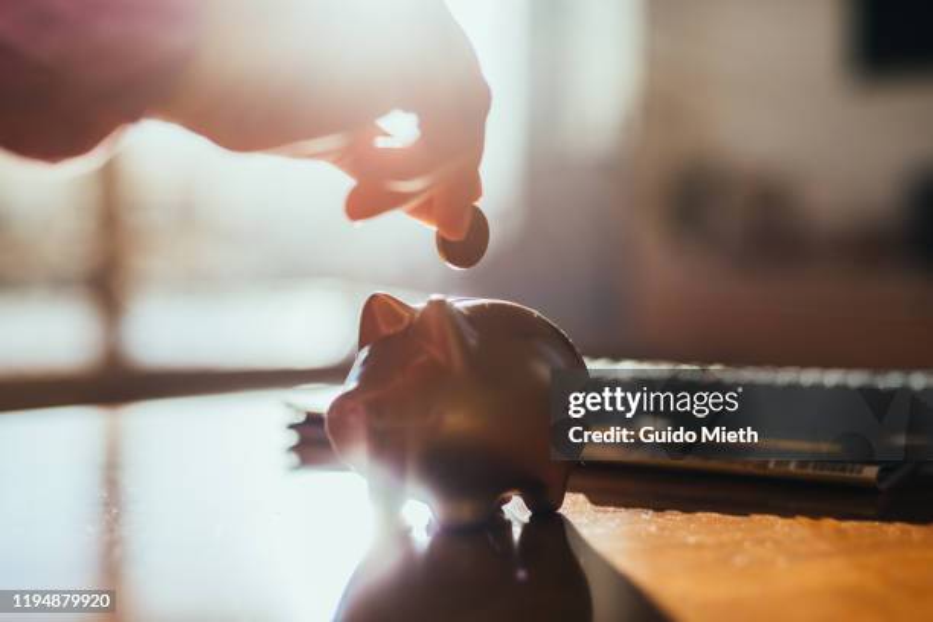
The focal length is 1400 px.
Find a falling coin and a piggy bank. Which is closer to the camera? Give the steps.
Falling coin: pixel (467, 244), depth ~ 54.1 cm
Piggy bank: pixel (452, 406), depth ~ 47.4 cm
Comparison: 47.4 < 54.1
Closer to the camera: piggy bank
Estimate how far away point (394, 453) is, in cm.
47.9
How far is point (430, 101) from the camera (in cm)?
50.2
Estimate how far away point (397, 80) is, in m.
0.50
